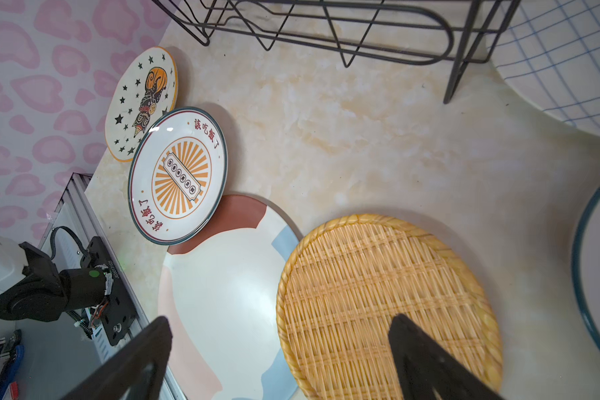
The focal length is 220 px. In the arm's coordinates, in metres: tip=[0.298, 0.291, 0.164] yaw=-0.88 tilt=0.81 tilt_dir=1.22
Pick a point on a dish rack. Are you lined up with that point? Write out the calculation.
Dish rack: pixel (274, 21)
Spot straight below the gripper: (345, 285)
Error right in the picture ≈ -0.083 m
Error up in the picture ≈ 0.344 m
Picture right, in the arm's axes = (cos(yaw), sin(yaw)) = (cos(-0.88), sin(-0.88)) = (0.637, -0.771)
Picture up, in the arm's axes = (-sin(yaw), cos(yaw)) = (0.771, 0.637)
Move = error right × picture right + error up × picture up = -0.083 × (0.637, -0.771) + 0.344 × (0.771, 0.637) = (0.212, 0.283) m
Target = tip + move = (0.298, 0.291) + (0.212, 0.283) = (0.510, 0.574) m
Distance to move = √(0.212² + 0.283²) = 0.354 m
Lined up (within 0.02 m)? 0.354 ≥ 0.02, so no
